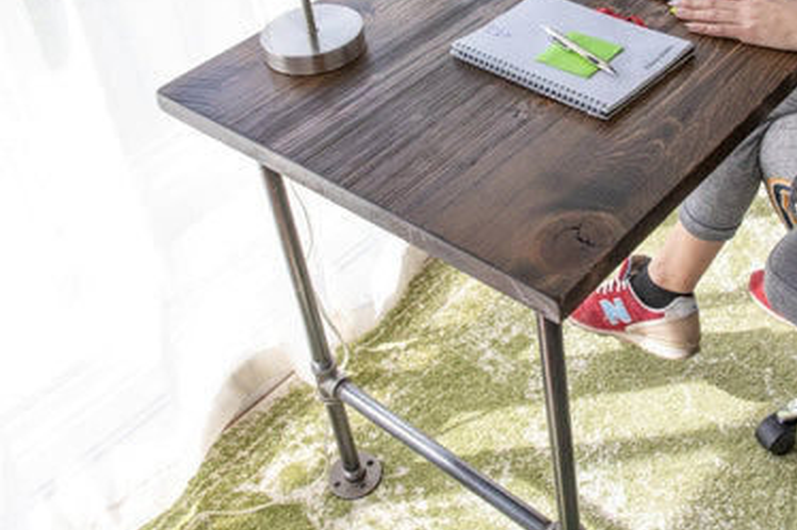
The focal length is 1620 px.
The estimated distance from the spiral notebook at column 563, row 67 to the sneaker at column 640, row 318 is 2.1 feet.
Of the sneaker at column 640, row 318 and the spiral notebook at column 563, row 67, the camera is closer to the spiral notebook.
Checking the spot at column 727, row 62 against the spot at column 506, row 399, the farther from the camera turns out to be the spot at column 506, row 399.
The camera is separated from the spot at column 28, row 94 by 6.6 feet.
In this image, the depth of the spot at column 425, row 220 is roughly 5.6 feet.
The distance separating the spot at column 727, row 62 and the spot at column 28, row 94 is roughly 2.8 feet.
Going straight from the spot at column 425, row 220 to the spot at column 506, row 399 covers 2.5 feet.
